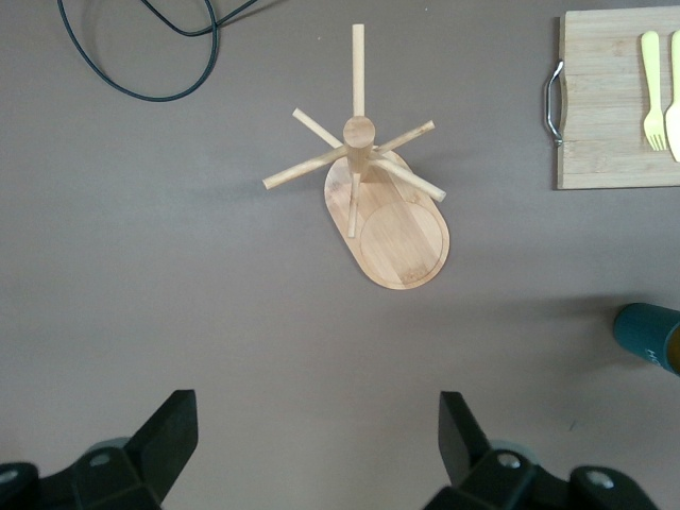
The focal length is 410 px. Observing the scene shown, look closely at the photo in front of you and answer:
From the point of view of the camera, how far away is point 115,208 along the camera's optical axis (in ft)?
2.001

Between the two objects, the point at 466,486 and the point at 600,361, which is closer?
the point at 466,486

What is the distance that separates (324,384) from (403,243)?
0.244 metres

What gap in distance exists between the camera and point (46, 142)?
60.3 centimetres

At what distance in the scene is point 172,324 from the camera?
62.5 centimetres

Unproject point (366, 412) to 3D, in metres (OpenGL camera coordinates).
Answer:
(0.035, -0.235, -0.631)

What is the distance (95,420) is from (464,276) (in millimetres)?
615

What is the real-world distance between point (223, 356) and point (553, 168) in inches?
22.08

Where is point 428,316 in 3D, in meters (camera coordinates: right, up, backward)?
(0.127, -0.084, -0.614)

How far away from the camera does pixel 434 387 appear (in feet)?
2.050

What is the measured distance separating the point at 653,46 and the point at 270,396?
73.1cm

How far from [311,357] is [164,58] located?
487 millimetres

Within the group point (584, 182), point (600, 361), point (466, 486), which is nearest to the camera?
point (466, 486)

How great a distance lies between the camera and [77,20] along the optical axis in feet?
1.924

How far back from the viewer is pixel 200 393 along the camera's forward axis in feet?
2.082

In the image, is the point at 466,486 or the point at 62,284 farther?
the point at 62,284

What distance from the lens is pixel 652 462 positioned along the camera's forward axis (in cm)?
62.8

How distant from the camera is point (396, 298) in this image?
24.13 inches

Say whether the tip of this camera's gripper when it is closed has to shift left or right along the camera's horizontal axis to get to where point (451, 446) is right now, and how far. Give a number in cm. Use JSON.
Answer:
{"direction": "right", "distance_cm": 4.5}

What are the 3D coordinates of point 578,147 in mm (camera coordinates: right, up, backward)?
(328, 157, -570)

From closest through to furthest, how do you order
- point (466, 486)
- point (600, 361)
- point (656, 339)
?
point (466, 486), point (656, 339), point (600, 361)

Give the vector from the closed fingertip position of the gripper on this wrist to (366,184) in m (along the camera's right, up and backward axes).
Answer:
(0.043, 0.169, -0.423)

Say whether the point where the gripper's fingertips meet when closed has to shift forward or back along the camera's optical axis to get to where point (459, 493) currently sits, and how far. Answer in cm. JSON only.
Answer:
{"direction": "back", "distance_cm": 7.7}

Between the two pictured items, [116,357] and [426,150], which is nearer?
[426,150]

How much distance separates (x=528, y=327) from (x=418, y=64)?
41.7 centimetres

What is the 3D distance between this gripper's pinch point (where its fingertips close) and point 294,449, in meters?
0.534

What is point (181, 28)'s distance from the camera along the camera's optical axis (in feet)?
1.916
